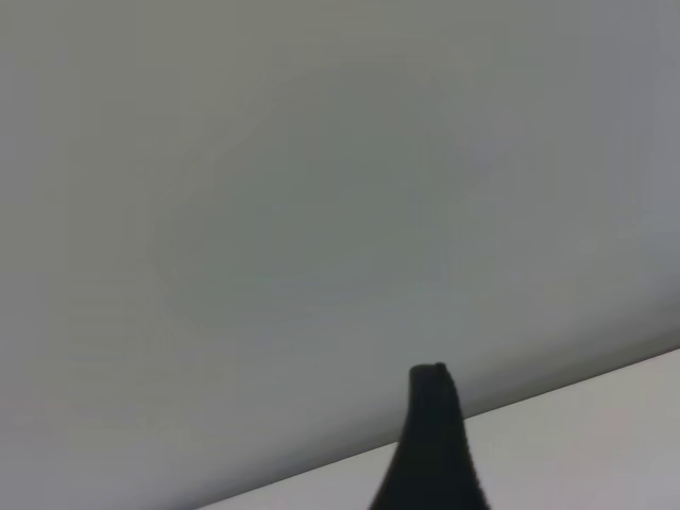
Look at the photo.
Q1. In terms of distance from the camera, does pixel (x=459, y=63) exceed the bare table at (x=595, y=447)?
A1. no

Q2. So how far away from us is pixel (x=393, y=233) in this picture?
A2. Looks like 49.0 cm.

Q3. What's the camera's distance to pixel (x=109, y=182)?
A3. It's 42.5 cm away.

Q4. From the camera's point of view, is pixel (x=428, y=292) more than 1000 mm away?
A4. no

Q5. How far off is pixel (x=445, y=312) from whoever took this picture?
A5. 54.9 cm.

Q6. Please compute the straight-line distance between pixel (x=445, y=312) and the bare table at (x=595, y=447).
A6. Estimated: 15.3 cm.

